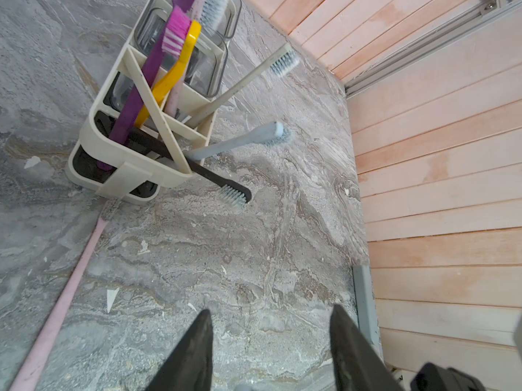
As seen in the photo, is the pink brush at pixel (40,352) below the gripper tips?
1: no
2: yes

2

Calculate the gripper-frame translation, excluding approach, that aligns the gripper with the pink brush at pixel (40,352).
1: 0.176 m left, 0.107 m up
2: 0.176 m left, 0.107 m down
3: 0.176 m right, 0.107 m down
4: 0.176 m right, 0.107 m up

2

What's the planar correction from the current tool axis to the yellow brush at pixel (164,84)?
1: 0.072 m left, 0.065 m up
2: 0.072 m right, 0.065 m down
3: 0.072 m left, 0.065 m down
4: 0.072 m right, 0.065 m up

1

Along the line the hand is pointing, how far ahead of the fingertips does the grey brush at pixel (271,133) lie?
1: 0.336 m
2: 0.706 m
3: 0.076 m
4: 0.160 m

3

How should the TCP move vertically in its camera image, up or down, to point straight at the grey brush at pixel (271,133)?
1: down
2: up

2

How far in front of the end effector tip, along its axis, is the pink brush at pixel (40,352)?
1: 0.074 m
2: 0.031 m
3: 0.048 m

3

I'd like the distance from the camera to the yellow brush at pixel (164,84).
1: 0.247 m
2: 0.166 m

2

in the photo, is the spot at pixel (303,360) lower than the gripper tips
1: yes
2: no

1

